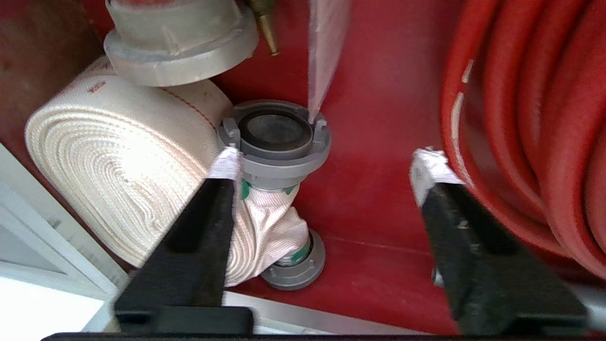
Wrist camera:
distance the spot at pixel [589, 113] and the grey coupling at [274, 137]
Answer in cm. Roughly is fine. Reply in plain English. -> The Euclidean distance from the spot at pixel [589, 113] to the grey coupling at [274, 137] measures 22 centimetres.
Where in the image can you see the red hose reel? -> [544, 118]
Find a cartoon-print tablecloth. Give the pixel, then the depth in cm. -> I can't answer that: there isn't a cartoon-print tablecloth in the photo.
Point to any rolled hose. -> [122, 161]
